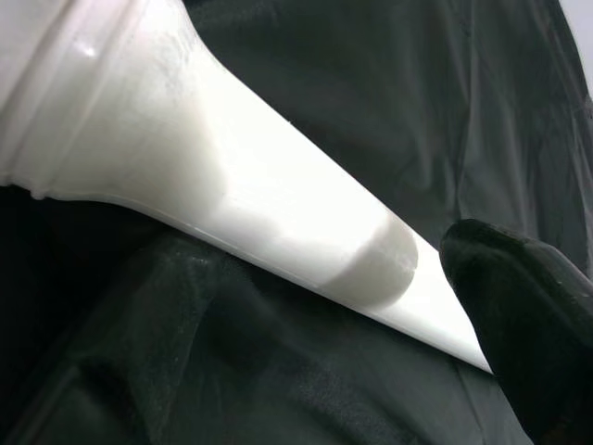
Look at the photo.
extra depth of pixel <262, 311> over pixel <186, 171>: 0.040m
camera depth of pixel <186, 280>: 0.074m
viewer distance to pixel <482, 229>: 0.087m
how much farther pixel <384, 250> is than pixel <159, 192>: 0.033m
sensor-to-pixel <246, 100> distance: 0.076m
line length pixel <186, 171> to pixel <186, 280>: 0.021m
